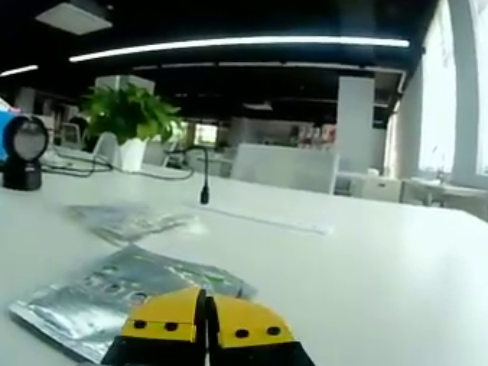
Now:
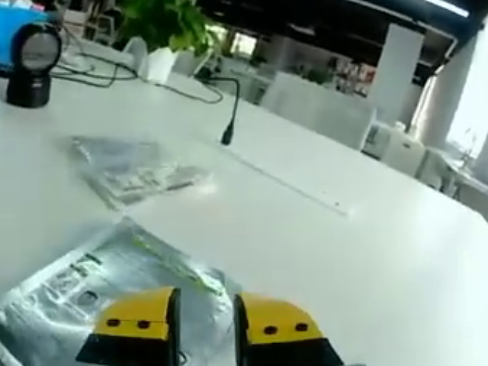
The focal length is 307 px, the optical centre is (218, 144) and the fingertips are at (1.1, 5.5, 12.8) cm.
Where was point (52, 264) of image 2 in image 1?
[76, 273]
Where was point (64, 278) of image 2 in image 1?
[88, 280]
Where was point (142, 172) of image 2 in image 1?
[137, 220]
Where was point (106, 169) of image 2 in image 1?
[104, 221]
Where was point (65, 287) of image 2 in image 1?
[91, 284]
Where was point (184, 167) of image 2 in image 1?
[172, 215]
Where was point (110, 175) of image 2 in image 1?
[109, 223]
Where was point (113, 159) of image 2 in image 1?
[109, 215]
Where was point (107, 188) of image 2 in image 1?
[109, 230]
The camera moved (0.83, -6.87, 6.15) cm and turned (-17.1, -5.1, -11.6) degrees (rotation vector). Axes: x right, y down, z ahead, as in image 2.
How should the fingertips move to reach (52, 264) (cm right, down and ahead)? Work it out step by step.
In image 1: (76, 273)
Lens distortion: large, but it has little effect on this depth
With the camera's turn undone = (76, 273) rotated by (17.1, 5.1, 11.6) degrees = (103, 148)
Shift in y = 148 − 264 = -116 px
Pixels from centre = 148 − 144 = 4 px
Depth = (focal length × move down − pixels from centre × move ahead) ÷ shift = (307 × (-6.87) − 4 × 6.15) ÷ (-116) = (-2109.09 − 24.6) ÷ (-116) = -2133.69 ÷ (-116) = 18.4 cm
Right of the camera ≈ -11.9 cm
Down from the camera ≈ 8.6 cm
Offset = (right, down, depth) − fingertips = (-11.9, 8.6, 18.4) − (1.1, 5.5, 12.8) = (-13.0, 3.1, 5.6) cm
Is that point where the fingertips would close? no
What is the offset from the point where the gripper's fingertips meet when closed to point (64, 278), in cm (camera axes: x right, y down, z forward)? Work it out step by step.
In image 1: (88, 280)
Lens distortion: large, but it has little effect on this depth
With the camera's turn undone = (88, 280) rotated by (17.1, 5.1, 11.6) degrees = (113, 156)
Shift in y = 156 − 278 = -122 px
Pixels from centre = 156 − 144 = 12 px
Depth = (focal length × move down − pixels from centre × move ahead) ÷ shift = (307 × (-6.87) − 12 × 6.15) ÷ (-122) = (-2109.09 − 73.8) ÷ (-122) = -2182.89 ÷ (-122) = 17.9 cm
Right of the camera ≈ -10.7 cm
Down from the camera ≈ 9.3 cm
Offset = (right, down, depth) − fingertips = (-10.7, 9.3, 17.9) − (1.1, 5.5, 12.8) = (-11.8, 3.8, 5.1) cm
Is that point where the fingertips would close? no
